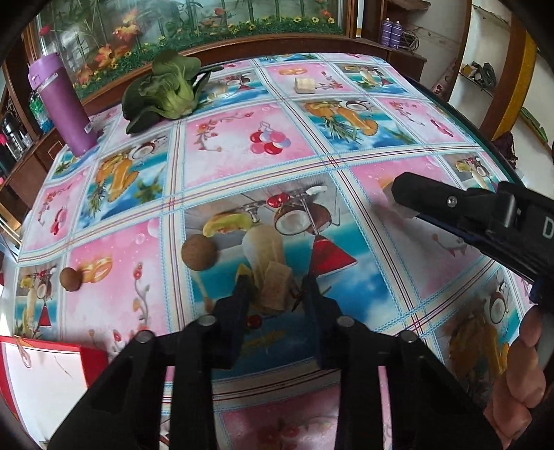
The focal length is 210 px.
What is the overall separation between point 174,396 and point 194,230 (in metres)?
0.123

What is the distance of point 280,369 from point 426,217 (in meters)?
0.128

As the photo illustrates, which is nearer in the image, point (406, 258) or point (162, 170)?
point (406, 258)

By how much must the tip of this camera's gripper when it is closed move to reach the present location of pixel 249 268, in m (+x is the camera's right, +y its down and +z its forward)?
(-0.016, -0.009, 0.004)

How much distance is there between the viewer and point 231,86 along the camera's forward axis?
0.294 meters

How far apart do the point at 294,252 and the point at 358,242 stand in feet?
0.151

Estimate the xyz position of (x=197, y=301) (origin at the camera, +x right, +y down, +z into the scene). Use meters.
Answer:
(-0.049, 0.047, 0.124)

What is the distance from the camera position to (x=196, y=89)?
0.816ft

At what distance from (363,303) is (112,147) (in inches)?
14.22

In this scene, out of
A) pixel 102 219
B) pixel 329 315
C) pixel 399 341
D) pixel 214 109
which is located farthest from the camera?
pixel 214 109

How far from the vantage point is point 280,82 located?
0.292 m

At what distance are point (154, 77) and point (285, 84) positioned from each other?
202 mm

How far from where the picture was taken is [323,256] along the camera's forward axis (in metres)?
0.137

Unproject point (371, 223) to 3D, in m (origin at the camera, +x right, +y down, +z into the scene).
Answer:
(0.072, -0.003, 0.148)

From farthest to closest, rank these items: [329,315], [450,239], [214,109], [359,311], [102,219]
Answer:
[214,109]
[102,219]
[450,239]
[359,311]
[329,315]

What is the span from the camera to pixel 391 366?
6.1 cm

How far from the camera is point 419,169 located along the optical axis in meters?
0.179

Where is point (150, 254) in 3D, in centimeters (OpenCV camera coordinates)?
(-9.4, 2.0, 14.1)

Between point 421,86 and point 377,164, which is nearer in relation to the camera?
point 377,164

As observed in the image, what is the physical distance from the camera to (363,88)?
0.288 metres

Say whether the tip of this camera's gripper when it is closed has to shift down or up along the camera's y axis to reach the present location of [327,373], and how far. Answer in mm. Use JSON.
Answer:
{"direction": "down", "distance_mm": 48}

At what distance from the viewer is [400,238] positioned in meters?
0.140

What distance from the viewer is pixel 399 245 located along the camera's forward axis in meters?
0.137

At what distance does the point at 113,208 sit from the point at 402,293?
10.20 inches

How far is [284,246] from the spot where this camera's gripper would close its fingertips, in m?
0.026

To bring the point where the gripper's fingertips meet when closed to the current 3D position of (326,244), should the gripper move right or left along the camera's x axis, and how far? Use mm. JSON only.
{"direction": "right", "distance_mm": 35}
